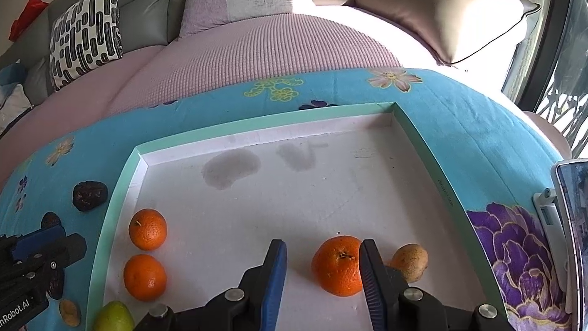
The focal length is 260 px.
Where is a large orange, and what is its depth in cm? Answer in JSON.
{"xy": [334, 266], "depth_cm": 14.2}
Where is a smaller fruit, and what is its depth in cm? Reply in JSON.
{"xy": [147, 230], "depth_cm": 16.5}
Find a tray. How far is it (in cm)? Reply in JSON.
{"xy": [297, 177], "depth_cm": 22.6}
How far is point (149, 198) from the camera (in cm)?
21.6
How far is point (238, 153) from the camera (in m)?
0.249
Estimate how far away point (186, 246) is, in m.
0.183
